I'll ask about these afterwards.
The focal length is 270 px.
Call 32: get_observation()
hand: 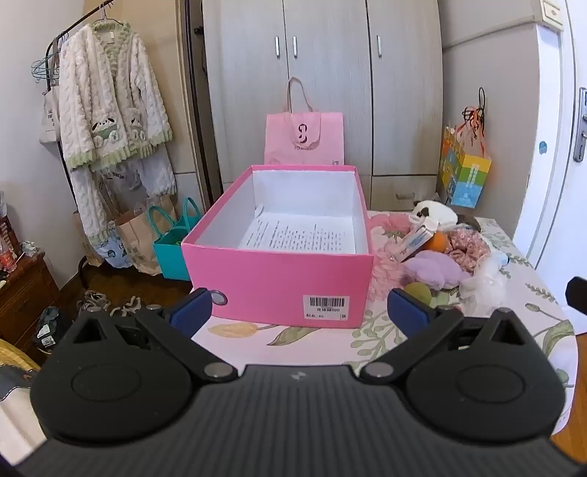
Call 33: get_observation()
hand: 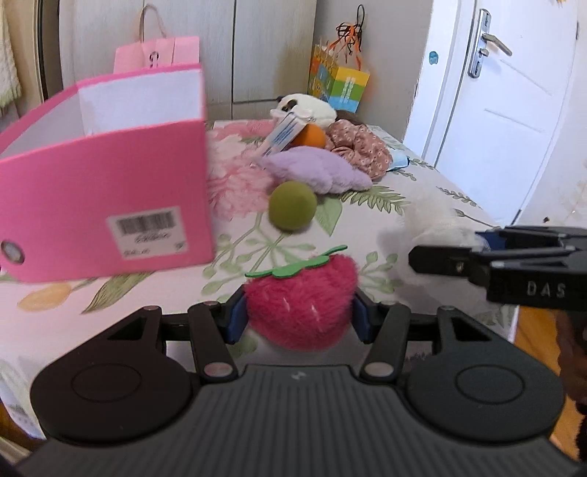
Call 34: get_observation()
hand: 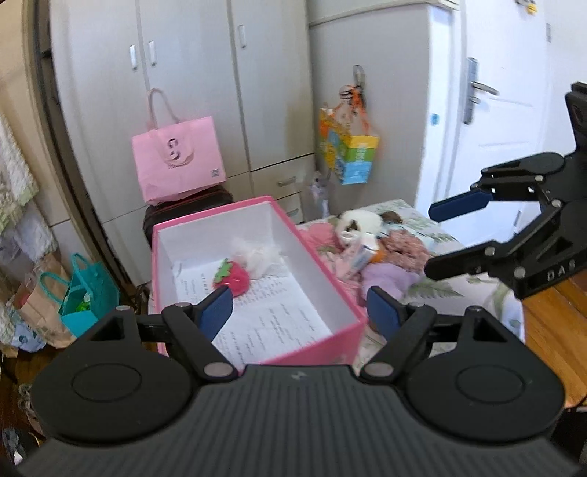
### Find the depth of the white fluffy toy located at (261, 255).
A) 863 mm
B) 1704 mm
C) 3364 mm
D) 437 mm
D)

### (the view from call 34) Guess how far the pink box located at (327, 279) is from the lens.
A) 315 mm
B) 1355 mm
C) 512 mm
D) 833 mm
A)

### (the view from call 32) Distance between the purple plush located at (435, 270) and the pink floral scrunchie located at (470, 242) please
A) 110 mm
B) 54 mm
A)

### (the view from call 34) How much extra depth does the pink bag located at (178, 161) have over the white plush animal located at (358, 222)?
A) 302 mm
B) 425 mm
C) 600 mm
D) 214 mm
B)

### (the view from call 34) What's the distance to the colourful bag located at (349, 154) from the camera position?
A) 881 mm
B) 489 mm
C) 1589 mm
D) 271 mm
A)

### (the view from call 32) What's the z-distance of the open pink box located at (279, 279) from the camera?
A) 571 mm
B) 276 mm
B)

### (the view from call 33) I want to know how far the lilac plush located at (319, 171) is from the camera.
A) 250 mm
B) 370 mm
A)

